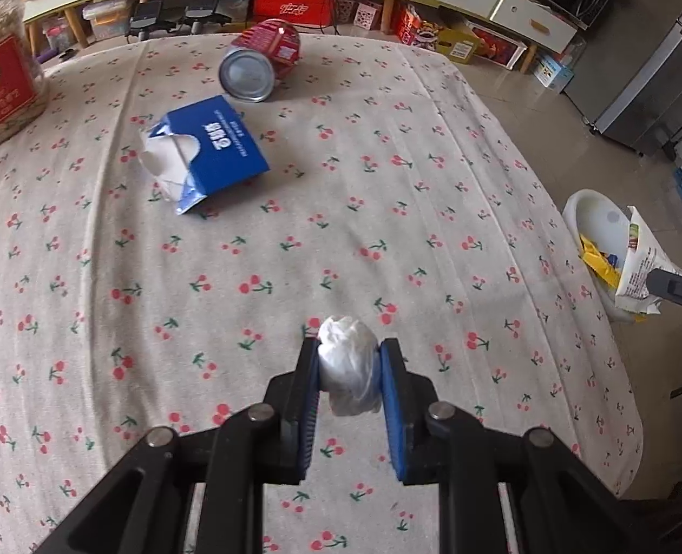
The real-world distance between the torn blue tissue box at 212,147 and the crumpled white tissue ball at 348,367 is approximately 17 centimetres.
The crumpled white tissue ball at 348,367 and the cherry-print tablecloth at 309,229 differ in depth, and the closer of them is the crumpled white tissue ball.
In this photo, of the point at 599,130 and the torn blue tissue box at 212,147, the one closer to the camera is the torn blue tissue box at 212,147.
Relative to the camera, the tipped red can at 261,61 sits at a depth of 22 centimetres.
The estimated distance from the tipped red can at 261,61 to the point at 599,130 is 170 centimetres.
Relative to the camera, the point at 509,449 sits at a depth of 6 centimetres.
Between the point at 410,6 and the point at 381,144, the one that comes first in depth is the point at 381,144.
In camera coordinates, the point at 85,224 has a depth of 17 centimetres.
